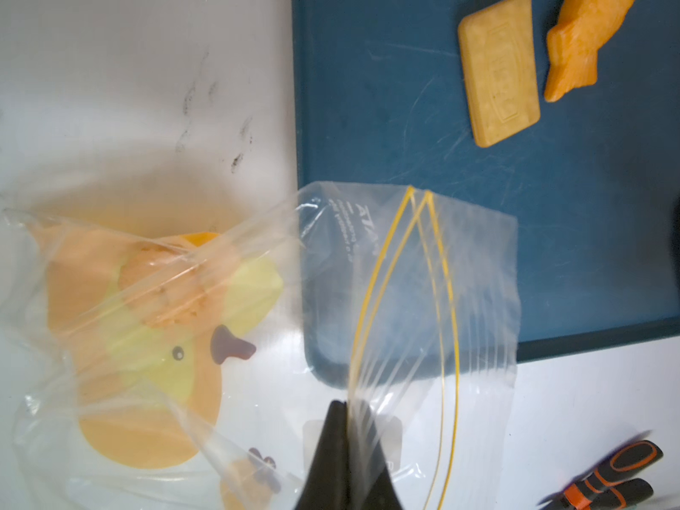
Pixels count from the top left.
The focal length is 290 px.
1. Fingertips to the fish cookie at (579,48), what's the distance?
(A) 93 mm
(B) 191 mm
B
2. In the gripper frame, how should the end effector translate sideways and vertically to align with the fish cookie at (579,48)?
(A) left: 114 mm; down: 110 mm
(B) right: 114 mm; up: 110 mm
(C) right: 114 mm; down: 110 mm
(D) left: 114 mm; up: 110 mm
B
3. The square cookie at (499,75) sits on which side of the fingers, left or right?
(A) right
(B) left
A
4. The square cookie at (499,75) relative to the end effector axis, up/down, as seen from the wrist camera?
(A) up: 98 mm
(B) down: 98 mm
A
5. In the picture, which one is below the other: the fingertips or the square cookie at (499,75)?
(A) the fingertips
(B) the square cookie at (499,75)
A
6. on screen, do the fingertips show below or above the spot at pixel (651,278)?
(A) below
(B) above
A
